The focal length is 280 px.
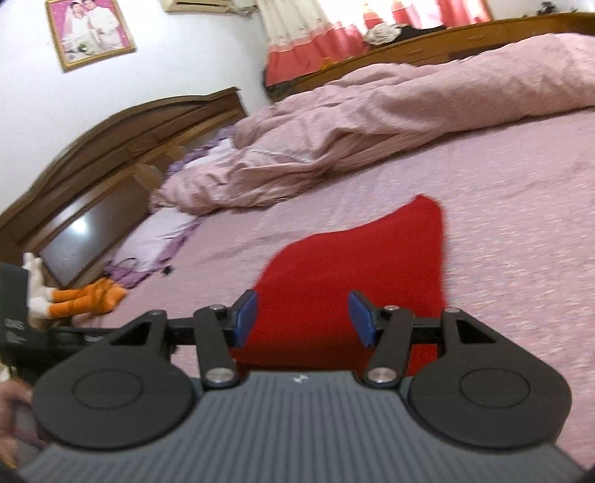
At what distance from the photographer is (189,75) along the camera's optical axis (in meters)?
1.677

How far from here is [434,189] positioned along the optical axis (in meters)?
0.449

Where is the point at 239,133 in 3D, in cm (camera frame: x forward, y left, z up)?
(116.3, 27.7, 43.3)

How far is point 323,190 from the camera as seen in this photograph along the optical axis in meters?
0.673

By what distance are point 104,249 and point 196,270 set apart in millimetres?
698

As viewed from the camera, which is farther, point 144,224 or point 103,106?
point 103,106

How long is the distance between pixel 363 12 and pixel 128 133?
7.667ft

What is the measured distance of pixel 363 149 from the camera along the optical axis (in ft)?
2.098

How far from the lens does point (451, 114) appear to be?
534 mm

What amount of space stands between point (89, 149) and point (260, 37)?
2.240m

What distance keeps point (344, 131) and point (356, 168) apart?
3.99 inches

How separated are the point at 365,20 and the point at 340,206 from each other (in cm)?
252.9

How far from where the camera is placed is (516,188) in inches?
13.15

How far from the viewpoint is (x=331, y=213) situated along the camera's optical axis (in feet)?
1.826

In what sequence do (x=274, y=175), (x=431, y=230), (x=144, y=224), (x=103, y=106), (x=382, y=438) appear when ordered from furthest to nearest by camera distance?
(x=103, y=106), (x=144, y=224), (x=274, y=175), (x=431, y=230), (x=382, y=438)

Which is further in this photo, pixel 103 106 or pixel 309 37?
pixel 309 37

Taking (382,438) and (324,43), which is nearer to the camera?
(382,438)

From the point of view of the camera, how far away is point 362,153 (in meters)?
0.644

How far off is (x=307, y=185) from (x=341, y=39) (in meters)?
2.163

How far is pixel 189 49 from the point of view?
166.8 centimetres

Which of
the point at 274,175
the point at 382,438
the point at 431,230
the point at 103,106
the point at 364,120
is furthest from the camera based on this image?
the point at 103,106

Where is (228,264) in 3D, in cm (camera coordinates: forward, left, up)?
(57.0, 15.3, -7.2)

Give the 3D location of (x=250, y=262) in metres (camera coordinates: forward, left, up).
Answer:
(0.532, 0.099, -0.063)
